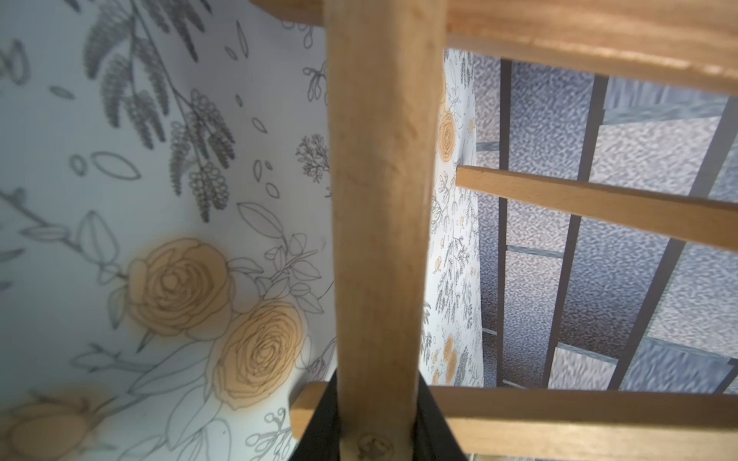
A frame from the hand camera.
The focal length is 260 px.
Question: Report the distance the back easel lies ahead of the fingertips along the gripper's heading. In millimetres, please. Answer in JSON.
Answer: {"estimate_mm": 6}

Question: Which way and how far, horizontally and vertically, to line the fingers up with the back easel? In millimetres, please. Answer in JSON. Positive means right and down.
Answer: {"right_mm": 62, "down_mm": -97}

